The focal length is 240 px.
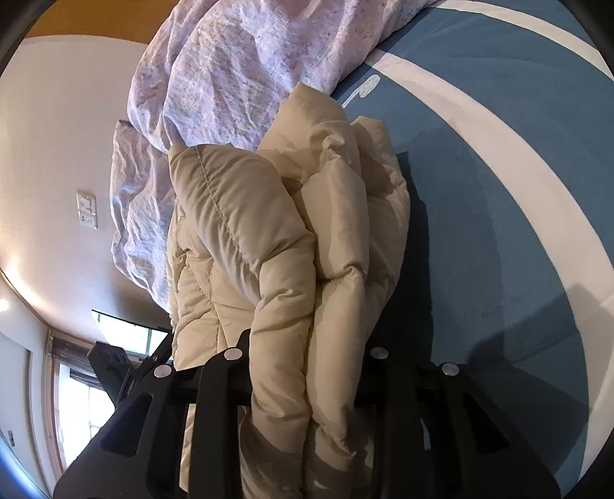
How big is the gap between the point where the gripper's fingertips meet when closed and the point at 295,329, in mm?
57

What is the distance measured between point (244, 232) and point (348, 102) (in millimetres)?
220

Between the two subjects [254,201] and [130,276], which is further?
[130,276]

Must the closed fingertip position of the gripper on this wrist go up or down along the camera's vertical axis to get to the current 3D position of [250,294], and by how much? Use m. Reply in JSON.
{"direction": "up", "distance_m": 0.019}

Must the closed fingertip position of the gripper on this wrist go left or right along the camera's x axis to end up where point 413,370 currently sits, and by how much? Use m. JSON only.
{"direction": "right", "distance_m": 0.036}

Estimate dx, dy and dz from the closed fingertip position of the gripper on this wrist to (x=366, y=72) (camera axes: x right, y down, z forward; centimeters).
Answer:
(6.8, -24.0, 8.0)

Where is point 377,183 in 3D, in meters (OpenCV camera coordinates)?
(0.035, -0.033, 0.111)

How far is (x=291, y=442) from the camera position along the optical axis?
5.7 centimetres

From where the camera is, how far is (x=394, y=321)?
0.118 metres

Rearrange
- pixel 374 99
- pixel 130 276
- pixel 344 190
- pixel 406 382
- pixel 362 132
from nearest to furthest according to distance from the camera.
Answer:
pixel 406 382, pixel 344 190, pixel 362 132, pixel 374 99, pixel 130 276

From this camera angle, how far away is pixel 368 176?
110 millimetres

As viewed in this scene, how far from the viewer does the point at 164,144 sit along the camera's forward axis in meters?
0.329

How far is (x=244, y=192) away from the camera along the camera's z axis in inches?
3.45

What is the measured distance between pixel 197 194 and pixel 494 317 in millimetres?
138

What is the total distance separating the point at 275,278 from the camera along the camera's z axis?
78 mm

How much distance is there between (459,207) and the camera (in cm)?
10.2

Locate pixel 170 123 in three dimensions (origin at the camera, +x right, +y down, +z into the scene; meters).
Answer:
(-0.220, -0.204, 0.297)

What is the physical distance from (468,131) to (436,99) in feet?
0.147

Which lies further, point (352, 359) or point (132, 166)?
point (132, 166)

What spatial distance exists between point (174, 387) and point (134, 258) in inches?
29.29

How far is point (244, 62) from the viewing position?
21.6cm

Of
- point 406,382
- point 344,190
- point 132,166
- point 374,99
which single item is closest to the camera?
point 406,382

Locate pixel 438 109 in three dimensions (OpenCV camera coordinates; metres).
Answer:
(0.091, -0.097, 0.123)

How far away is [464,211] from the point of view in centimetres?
10.0

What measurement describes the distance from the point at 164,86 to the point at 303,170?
0.368 metres

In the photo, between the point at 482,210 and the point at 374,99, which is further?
the point at 374,99

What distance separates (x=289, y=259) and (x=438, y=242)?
0.080m
